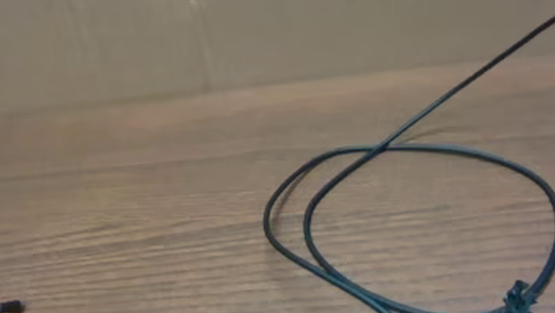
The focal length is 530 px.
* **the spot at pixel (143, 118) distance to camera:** 61.2 cm
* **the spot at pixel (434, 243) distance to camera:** 36.4 cm
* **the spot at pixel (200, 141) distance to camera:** 54.1 cm
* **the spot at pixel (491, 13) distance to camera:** 57.0 cm
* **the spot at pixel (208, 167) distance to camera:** 49.3 cm
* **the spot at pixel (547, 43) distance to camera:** 57.8 cm
